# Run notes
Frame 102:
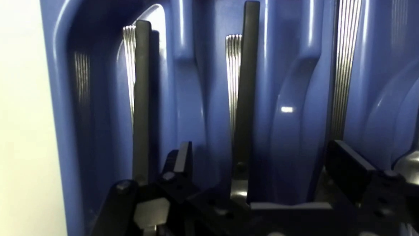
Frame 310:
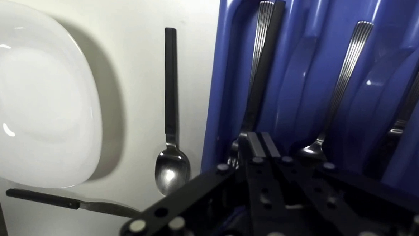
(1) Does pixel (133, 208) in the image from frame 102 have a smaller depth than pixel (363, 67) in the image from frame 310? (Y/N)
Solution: Y.
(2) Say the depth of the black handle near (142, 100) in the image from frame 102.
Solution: Approx. 16.3cm.
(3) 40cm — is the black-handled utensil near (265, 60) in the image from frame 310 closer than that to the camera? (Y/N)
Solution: Y.
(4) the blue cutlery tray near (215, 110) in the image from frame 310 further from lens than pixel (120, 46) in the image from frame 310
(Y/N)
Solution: N.
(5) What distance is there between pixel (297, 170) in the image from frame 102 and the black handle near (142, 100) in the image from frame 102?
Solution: Approx. 12.0cm.
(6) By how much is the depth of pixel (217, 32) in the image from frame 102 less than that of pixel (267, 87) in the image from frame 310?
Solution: 7.3cm.
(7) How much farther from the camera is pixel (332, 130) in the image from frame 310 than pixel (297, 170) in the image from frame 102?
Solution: 6.6cm.
